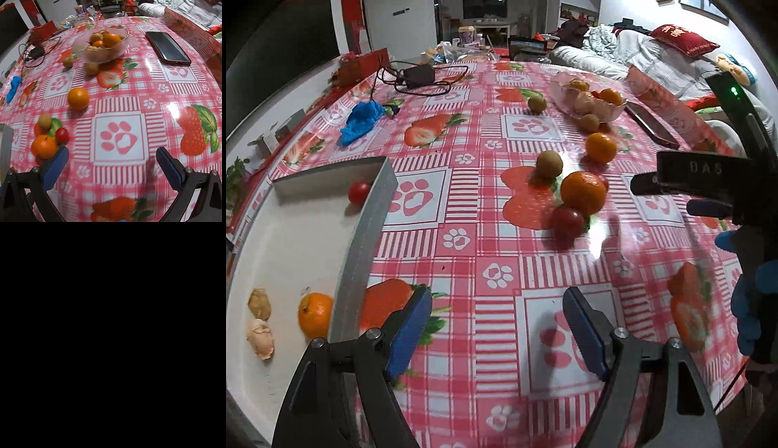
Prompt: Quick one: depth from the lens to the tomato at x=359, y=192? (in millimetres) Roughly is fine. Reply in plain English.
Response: Roughly 156 millimeters.

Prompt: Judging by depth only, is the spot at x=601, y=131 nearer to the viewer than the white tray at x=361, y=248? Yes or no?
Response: no

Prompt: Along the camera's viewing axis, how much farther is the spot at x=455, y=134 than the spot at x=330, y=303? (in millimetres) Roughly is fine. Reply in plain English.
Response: 130 millimeters, approximately.

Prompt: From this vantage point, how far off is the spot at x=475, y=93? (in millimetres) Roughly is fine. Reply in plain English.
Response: I'd say 308 millimeters.

